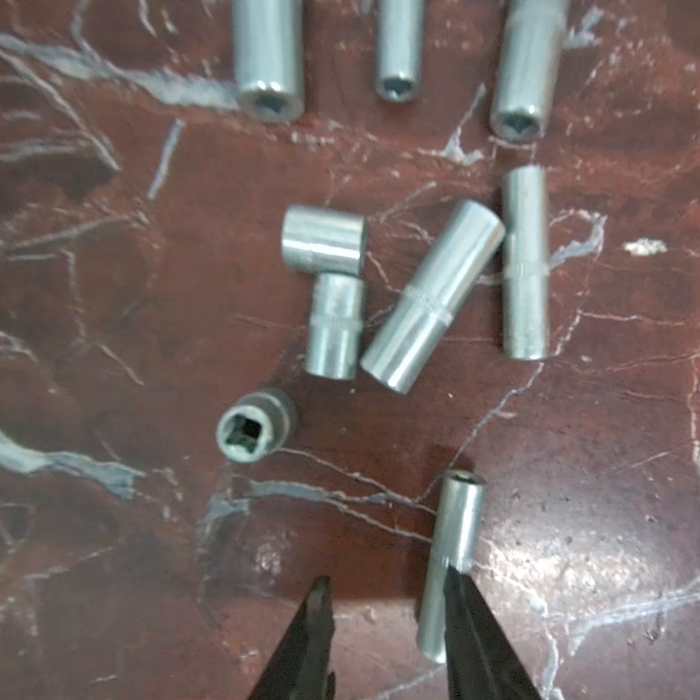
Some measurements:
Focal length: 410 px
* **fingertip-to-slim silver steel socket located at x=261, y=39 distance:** 4.9 inches
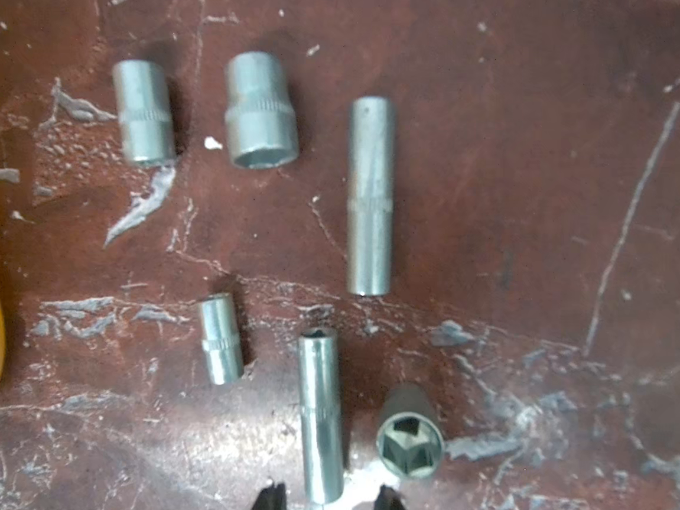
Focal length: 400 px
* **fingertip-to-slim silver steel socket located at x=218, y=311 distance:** 2.3 inches
